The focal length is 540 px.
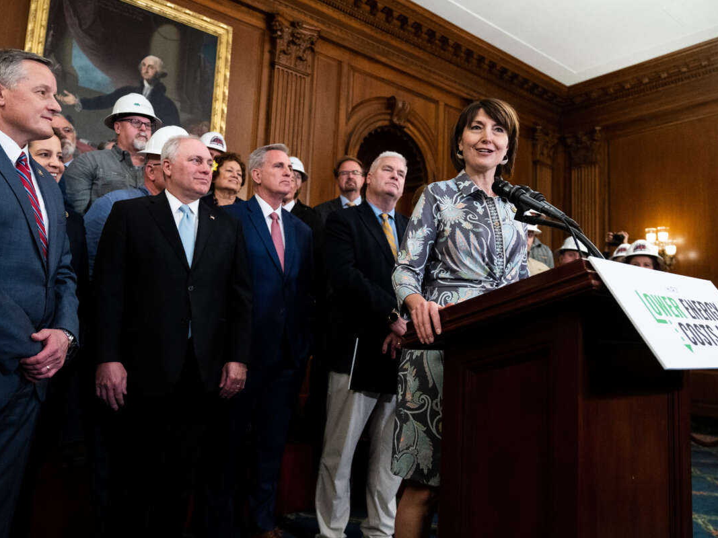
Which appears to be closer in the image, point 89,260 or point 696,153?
point 89,260

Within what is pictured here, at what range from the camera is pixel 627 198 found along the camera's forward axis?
24.5 ft

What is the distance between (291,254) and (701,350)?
1.81 metres

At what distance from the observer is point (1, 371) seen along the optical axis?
1246 millimetres

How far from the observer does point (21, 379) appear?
4.31 ft

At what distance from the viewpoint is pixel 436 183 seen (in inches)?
55.2

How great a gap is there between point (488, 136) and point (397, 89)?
5043 mm

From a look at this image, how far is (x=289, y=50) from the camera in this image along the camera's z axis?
5107mm

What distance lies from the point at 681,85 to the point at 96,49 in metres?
6.81

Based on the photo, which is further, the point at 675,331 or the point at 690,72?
the point at 690,72

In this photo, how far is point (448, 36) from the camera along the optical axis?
6.36m

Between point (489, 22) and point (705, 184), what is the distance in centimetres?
332

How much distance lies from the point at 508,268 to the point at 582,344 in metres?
0.55

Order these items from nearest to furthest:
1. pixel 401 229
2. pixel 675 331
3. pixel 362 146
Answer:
pixel 675 331 < pixel 401 229 < pixel 362 146

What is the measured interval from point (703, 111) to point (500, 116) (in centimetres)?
689

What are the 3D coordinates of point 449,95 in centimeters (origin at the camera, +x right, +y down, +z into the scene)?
(110, -212, 663)

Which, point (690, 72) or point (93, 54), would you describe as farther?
point (690, 72)

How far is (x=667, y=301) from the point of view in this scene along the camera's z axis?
85 cm

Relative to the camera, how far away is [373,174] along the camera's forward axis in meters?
2.49

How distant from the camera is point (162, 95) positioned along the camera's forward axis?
14.3 feet

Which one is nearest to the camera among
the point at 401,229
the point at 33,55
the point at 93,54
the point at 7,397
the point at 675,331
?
the point at 675,331

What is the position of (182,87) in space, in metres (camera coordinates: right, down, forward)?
(-1.47, -1.52, 4.45)

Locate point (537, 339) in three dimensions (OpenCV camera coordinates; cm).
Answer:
(30, 12, 90)
